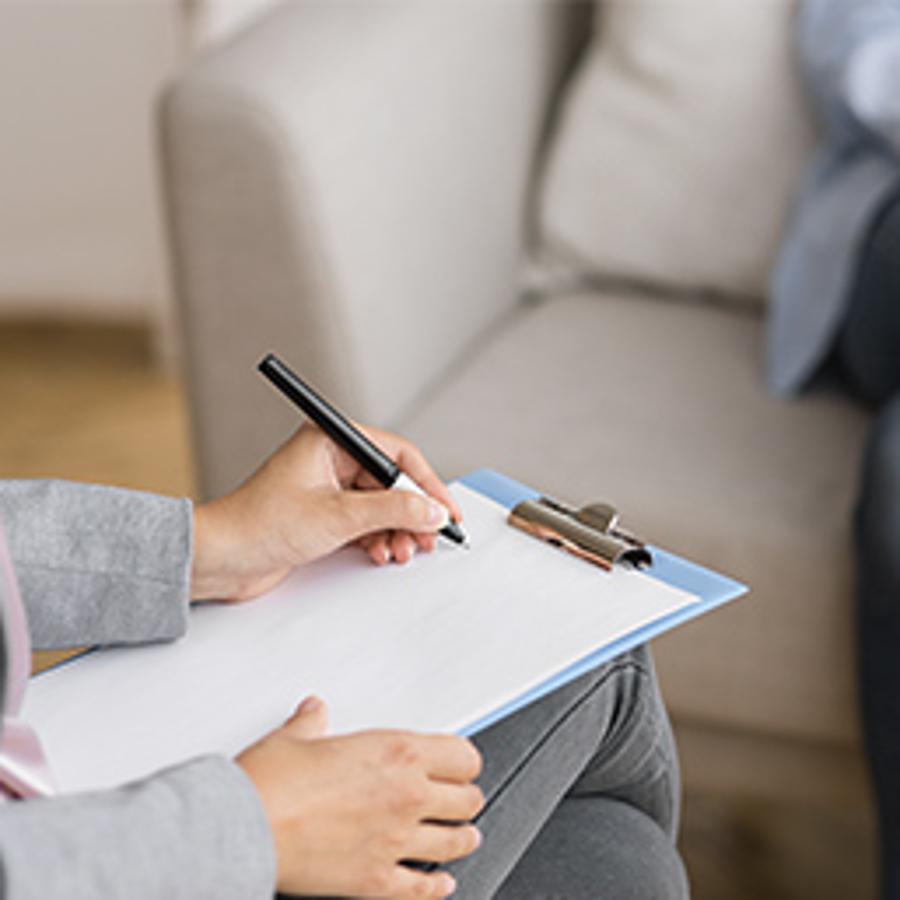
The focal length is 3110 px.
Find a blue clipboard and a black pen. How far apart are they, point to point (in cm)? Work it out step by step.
Blue clipboard: pixel (618, 646), depth ≈ 149.5 cm
Black pen: pixel (344, 435), depth ≈ 161.4 cm
Gap in the image plane ≈ 18.2 cm
Depth gap = 161.4 - 149.5 = 11.9 cm
Total distance = √(gap in the image plane² + depth gap²) = √(18.2² + 11.9²) = 21.7 cm
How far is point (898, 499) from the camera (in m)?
2.210
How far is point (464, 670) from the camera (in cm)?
149.5
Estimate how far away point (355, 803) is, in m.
1.400
